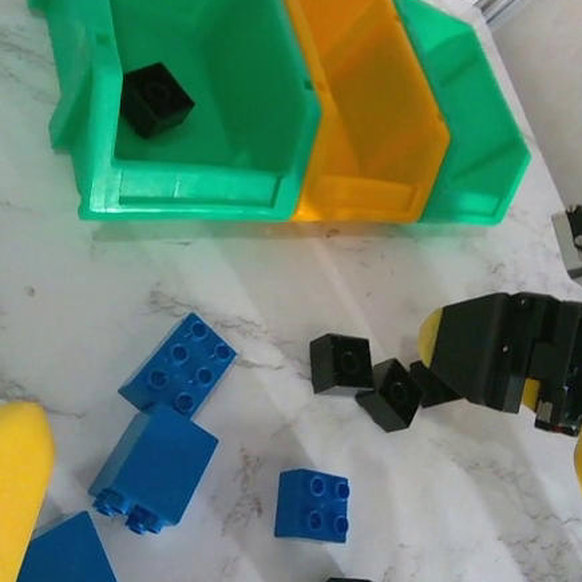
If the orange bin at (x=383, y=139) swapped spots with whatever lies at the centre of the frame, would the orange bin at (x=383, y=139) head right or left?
Left.

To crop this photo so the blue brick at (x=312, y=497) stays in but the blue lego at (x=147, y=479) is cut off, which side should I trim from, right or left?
Left.

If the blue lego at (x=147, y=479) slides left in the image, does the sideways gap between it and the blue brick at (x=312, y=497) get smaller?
No.

